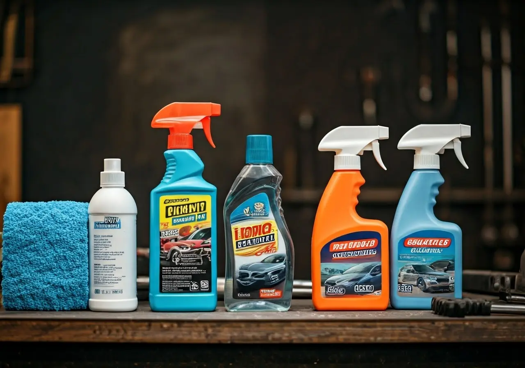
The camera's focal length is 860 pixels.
Query: The teal spray bottle at pixel (183,217) or the white plastic bottle at pixel (112,243): which one's larger?
Result: The teal spray bottle
Query: Among the white cap at pixel (434,143) and the orange spray bottle at pixel (348,231), which one is larger lengthwise?
Result: The orange spray bottle
Query: Give your best guess for how wide the white plastic bottle at pixel (112,243) is. (Unit: inches)
Result: 2.4 inches
Query: Hey, how wide's the teal spray bottle at pixel (183,217) in inches?
Result: 3.3 inches
Query: So how long's the clear plastic bottle at pixel (257,236) in inches?
Result: 9.1 inches
